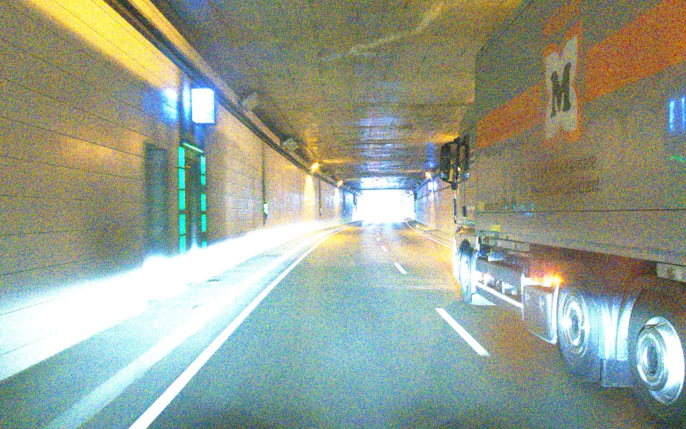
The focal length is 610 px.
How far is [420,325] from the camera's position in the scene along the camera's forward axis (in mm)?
8256

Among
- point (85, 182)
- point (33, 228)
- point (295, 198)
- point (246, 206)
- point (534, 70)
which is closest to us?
point (33, 228)

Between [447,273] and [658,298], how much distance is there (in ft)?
35.8

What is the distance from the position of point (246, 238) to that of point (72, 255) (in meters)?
10.8

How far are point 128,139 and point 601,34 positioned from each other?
5594mm

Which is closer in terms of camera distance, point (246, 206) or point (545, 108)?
point (545, 108)

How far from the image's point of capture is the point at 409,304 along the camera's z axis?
10080mm

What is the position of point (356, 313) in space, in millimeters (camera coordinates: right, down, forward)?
(211, 1427, 9273)

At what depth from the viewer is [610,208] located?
16.3 feet

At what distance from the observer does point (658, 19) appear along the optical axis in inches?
168

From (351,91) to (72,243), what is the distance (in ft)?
37.4

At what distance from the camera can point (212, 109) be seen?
11.8 meters

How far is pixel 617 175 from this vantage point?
16.0 feet

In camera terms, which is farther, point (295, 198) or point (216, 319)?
point (295, 198)

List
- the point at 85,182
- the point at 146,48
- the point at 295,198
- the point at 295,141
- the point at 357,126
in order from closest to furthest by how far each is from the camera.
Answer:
the point at 85,182
the point at 146,48
the point at 357,126
the point at 295,141
the point at 295,198

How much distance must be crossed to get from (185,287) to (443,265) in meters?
9.12

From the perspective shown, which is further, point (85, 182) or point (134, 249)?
point (134, 249)

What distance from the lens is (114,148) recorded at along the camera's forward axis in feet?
23.7

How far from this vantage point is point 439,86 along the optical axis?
15.9 metres

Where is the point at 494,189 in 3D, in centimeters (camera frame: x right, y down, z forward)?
(218, -34, 874)

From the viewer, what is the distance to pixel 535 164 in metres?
6.86

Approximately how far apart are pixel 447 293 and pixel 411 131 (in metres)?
14.5

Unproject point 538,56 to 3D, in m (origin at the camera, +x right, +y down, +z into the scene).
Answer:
(2.22, -1.70, 6.85)
